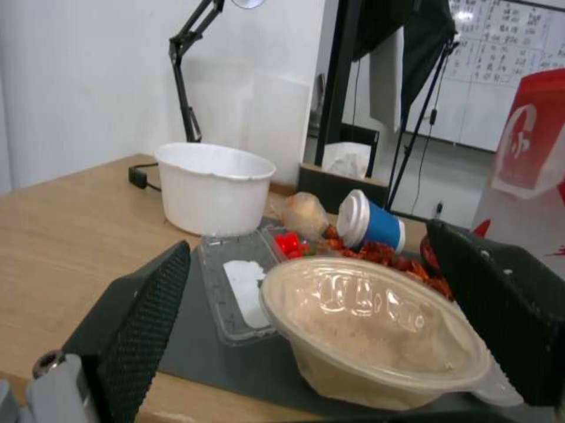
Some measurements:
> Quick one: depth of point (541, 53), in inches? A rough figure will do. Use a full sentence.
The z-distance from the camera to point (541, 53) is 87 in.
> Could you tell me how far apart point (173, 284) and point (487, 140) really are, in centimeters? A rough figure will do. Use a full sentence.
distance from point (173, 284) to point (487, 140) is roughly 291 cm
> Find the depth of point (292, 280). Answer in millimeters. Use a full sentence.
Along the camera's viewing axis, point (292, 280) is 294 mm out.
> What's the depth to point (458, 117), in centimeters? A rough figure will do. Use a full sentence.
Point (458, 117) sits 236 cm from the camera.
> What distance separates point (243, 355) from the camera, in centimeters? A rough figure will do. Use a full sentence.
Point (243, 355) sits 28 cm from the camera.
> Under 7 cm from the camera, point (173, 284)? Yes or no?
no
